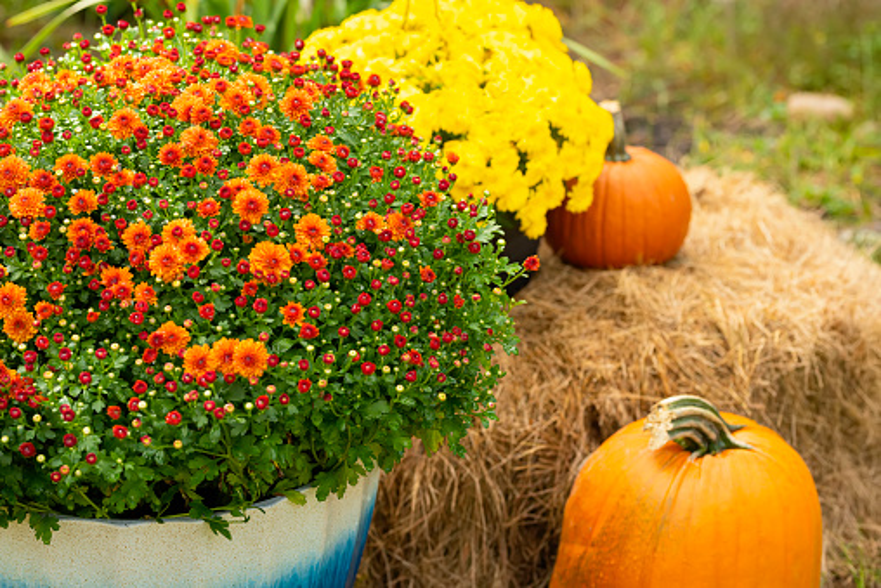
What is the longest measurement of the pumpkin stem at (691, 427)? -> approx. 0.11 meters
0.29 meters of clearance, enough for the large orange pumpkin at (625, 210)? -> yes
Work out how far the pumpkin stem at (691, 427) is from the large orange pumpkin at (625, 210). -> approx. 0.42 meters
